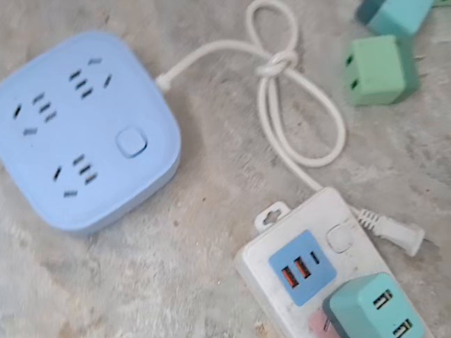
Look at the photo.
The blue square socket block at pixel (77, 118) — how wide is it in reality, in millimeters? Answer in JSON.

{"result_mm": 100}

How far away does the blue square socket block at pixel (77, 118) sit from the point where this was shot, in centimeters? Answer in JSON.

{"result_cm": 28}

